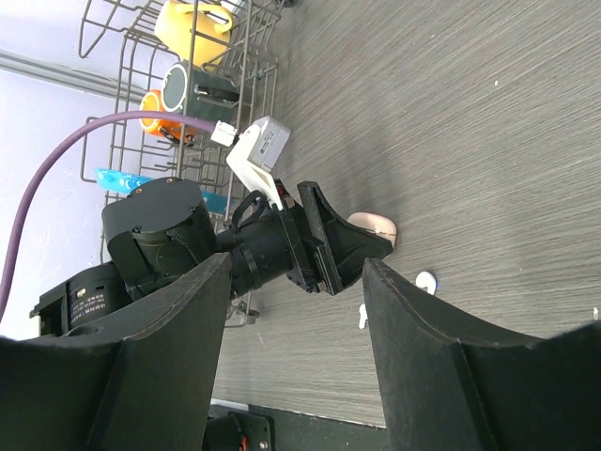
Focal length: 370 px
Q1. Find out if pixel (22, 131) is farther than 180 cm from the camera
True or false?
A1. False

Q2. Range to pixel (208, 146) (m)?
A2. About 0.714 m.

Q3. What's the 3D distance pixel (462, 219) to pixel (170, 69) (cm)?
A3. My estimate is 47.5 cm.

